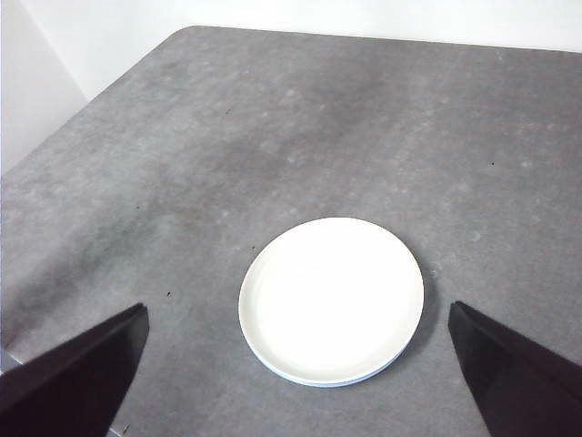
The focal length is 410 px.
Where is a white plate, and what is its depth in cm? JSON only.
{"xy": [332, 296], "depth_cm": 47.4}
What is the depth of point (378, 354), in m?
0.408
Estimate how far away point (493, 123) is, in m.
0.602
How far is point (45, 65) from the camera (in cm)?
134.2
